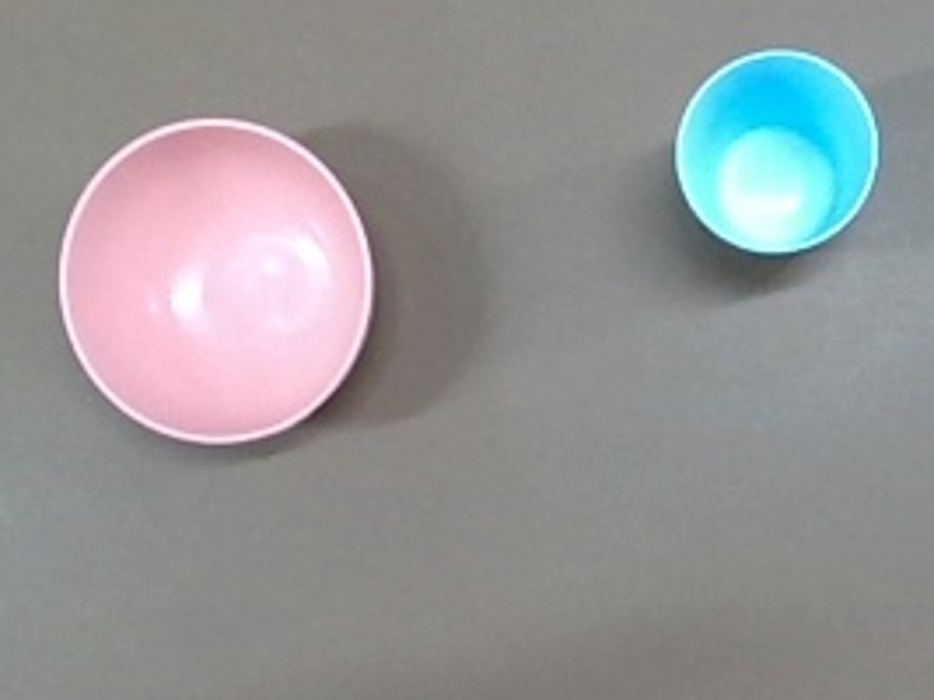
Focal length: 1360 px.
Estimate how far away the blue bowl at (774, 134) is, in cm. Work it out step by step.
Real span ≈ 8.1 cm
Edge pixels: (706, 224), (847, 82)
Span in pixels = √((847 - 706)² + (224 - 82)²) = 200 px
Depth = focal length × real span / span in pixels = 1360 × 8.1 / 200 = 55.1 cm
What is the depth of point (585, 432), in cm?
61.0
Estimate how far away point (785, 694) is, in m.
0.611
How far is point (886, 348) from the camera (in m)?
0.597
